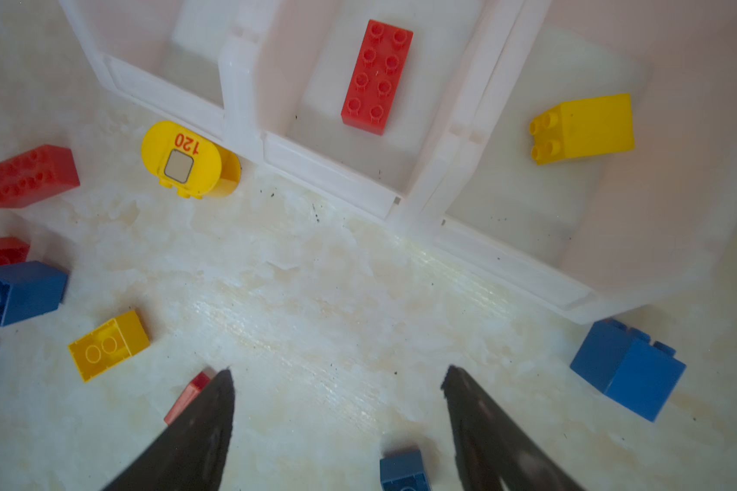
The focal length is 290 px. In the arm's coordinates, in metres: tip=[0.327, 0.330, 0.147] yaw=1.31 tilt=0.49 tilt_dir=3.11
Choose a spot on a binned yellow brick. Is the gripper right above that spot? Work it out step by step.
Binned yellow brick: at (585, 127)
Going straight down, the gripper lands at: (356, 290)
Error right in the image ≈ 0.138 m
Error up in the image ≈ 0.102 m
Image right, in the arm's axes = (cos(yaw), sin(yaw)) = (cos(1.31), sin(1.31)) = (0.258, 0.966)
Image up, in the arm's axes = (-sin(yaw), cos(yaw)) = (-0.966, 0.258)
Move = error right · image right + error up · image up = 0.138 · (0.258, 0.966) + 0.102 · (-0.966, 0.258) = (-0.063, 0.160) m
New position = tip + move = (0.327, 0.330) + (-0.063, 0.160) = (0.264, 0.490) m
Distance to move = √((-0.063)² + 0.160²) = 0.172 m
Lined up (within 0.02 m)? 0.172 ≥ 0.02, so no
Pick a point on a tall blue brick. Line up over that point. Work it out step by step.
Tall blue brick: at (400, 470)
Going straight down, the gripper lands at: (356, 290)
Error right in the image ≈ 0.032 m
Error up in the image ≈ -0.116 m
Image right, in the arm's axes = (cos(yaw), sin(yaw)) = (cos(1.31), sin(1.31)) = (0.258, 0.966)
Image up, in the arm's axes = (-sin(yaw), cos(yaw)) = (-0.966, 0.258)
Move = error right · image right + error up · image up = 0.032 · (0.258, 0.966) + (-0.116) · (-0.966, 0.258) = (0.120, 0.001) m
New position = tip + move = (0.327, 0.330) + (0.120, 0.001) = (0.447, 0.331) m
Distance to move = √(0.120² + 0.001²) = 0.120 m
Lined up to begin with (within 0.02 m)? 0.120 ≥ 0.02, so no
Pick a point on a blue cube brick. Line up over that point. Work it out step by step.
Blue cube brick: at (634, 370)
Going straight down, the gripper lands at: (356, 290)
Error right in the image ≈ 0.170 m
Error up in the image ≈ -0.035 m
Image right, in the arm's axes = (cos(yaw), sin(yaw)) = (cos(1.31), sin(1.31)) = (0.258, 0.966)
Image up, in the arm's axes = (-sin(yaw), cos(yaw)) = (-0.966, 0.258)
Move = error right · image right + error up · image up = 0.170 · (0.258, 0.966) + (-0.035) · (-0.966, 0.258) = (0.078, 0.155) m
New position = tip + move = (0.327, 0.330) + (0.078, 0.155) = (0.405, 0.485) m
Distance to move = √(0.078² + 0.155²) = 0.174 m
Lined up to begin with (within 0.02 m)? 0.174 ≥ 0.02, so no
